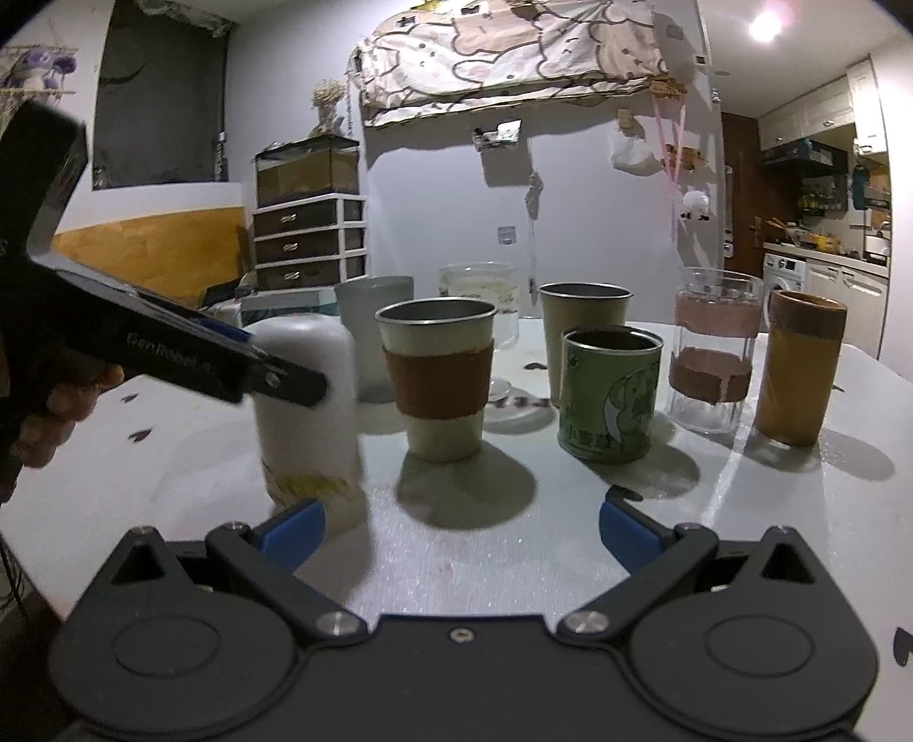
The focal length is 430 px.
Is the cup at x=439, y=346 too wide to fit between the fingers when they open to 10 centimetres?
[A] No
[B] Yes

[A] No

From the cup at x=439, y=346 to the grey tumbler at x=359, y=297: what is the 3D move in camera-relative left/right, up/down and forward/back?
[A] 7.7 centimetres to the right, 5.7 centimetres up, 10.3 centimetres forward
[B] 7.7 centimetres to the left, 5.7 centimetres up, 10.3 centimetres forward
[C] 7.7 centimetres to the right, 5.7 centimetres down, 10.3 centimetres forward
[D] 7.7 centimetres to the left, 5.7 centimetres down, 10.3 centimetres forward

[B] 7.7 centimetres to the left, 5.7 centimetres up, 10.3 centimetres forward

